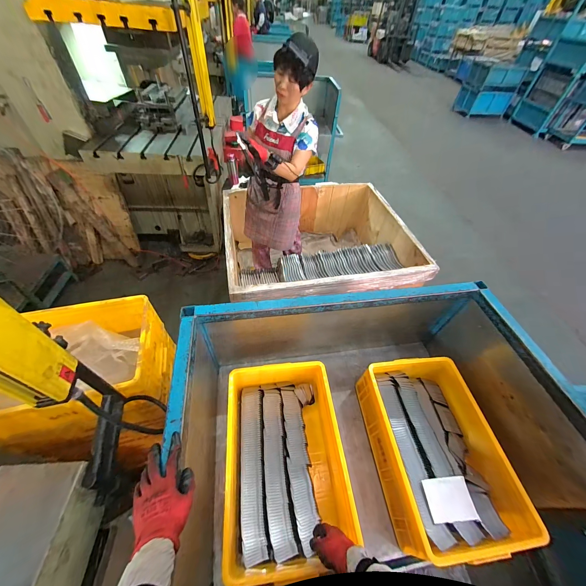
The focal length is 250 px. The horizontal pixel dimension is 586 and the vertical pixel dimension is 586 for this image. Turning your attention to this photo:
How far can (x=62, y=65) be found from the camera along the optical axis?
1.62m

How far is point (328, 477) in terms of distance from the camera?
83.4 centimetres

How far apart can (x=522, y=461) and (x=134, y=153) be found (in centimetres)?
263.6

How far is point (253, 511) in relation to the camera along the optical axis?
0.71 metres

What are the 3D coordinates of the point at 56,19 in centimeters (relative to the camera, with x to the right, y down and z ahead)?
(-127.0, -146.7, 134.2)

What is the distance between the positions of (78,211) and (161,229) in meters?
0.65

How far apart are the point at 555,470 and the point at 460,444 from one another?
0.22m

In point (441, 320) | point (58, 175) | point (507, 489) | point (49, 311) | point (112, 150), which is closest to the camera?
point (507, 489)

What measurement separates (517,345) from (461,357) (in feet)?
0.80

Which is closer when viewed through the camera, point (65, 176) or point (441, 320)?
point (441, 320)

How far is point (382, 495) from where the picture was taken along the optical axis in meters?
0.82

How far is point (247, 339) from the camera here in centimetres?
95.1

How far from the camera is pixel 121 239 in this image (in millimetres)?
2381

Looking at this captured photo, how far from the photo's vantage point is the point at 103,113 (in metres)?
1.94

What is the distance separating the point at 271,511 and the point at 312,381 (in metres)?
0.40

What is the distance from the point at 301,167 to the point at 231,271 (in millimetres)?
728

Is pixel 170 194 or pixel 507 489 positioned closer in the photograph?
pixel 507 489

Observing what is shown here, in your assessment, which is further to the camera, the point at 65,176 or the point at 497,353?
the point at 65,176

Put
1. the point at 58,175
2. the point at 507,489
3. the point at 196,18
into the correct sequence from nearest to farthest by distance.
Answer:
the point at 507,489 < the point at 196,18 < the point at 58,175

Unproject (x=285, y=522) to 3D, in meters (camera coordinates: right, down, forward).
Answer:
(-0.021, 0.643, 0.702)

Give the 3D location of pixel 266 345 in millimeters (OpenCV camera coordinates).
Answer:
(-104, 207, 988)

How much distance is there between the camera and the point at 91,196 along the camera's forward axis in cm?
214.4

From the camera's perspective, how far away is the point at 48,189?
2.03 metres
